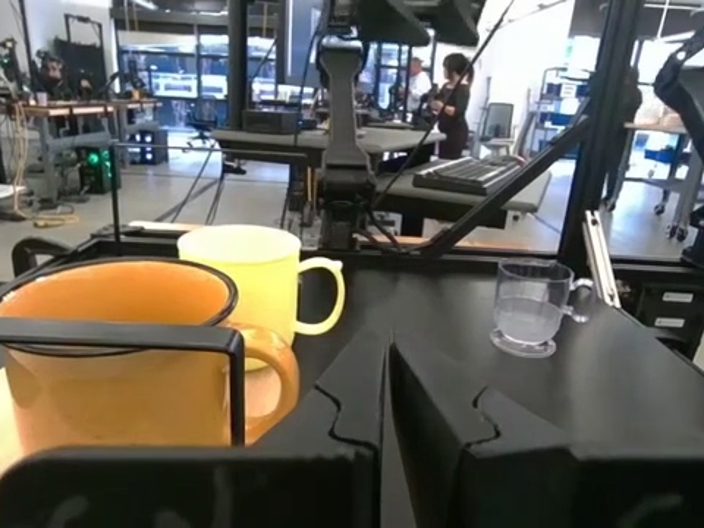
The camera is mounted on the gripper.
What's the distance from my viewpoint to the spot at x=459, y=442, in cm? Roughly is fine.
Maybe 6 centimeters.

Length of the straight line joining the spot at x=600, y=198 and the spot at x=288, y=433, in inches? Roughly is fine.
I'd say 30 inches.

